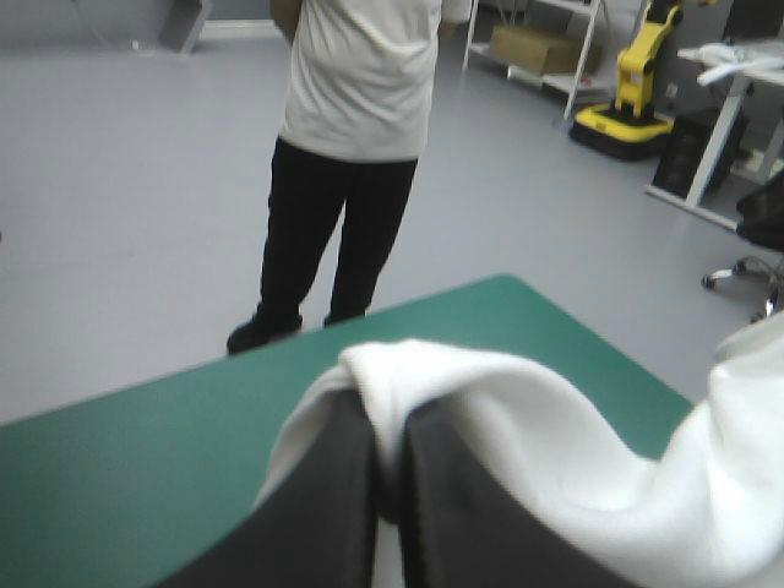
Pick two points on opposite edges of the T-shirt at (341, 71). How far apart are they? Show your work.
Real size ≈ 33.2 cm
Edges: (292, 64), (433, 84)
Size in pixels = √((433 - 292)² + (84 - 64)²) = 142 px
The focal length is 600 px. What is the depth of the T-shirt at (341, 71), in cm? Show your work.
Depth = focal length · real size / size in pixels = 600 · 33.2 / 142 = 140.3 cm
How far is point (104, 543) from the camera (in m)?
0.624
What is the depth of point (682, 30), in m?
3.559
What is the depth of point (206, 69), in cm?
447.2
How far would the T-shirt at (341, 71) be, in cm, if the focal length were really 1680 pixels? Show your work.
Depth = focal length · real size / size in pixels = 1680 · 33.2 / 142 = 392.8 cm
